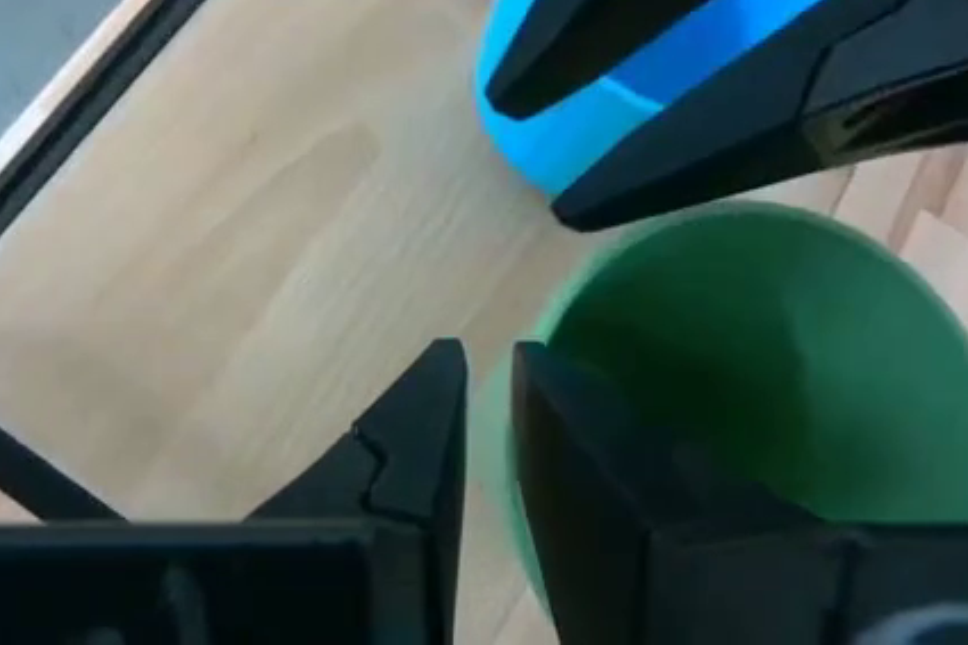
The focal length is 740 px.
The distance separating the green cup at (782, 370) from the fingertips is 0.081 meters.
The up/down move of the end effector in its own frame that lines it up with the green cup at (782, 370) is 0.023 meters down.
